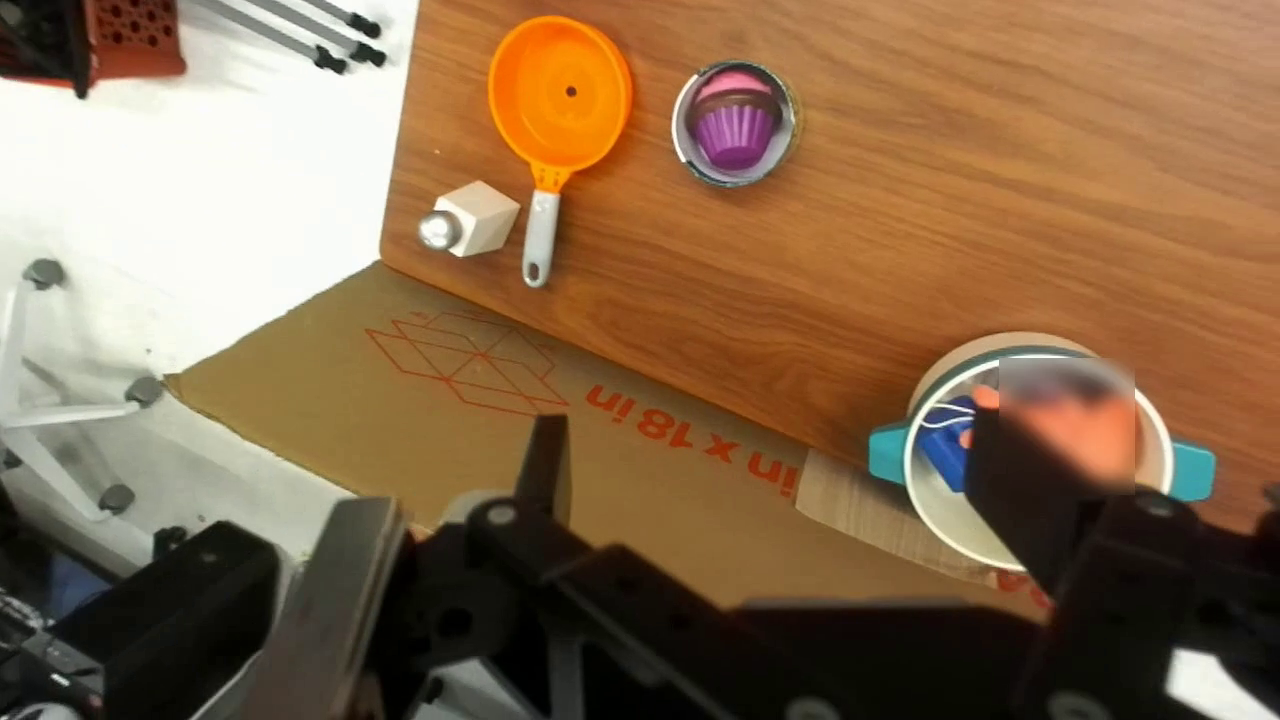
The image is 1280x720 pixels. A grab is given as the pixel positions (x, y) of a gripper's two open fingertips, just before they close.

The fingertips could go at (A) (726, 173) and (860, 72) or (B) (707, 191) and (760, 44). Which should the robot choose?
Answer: B

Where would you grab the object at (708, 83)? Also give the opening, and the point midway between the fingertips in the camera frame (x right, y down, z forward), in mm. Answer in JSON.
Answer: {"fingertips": [[740, 42], [743, 201]], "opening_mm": 86, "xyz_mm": [59, -134, 418]}

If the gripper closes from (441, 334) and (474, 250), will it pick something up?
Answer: No

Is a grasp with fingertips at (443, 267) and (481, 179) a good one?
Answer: Yes

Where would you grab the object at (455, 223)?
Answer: [[447, 176], [475, 271]]

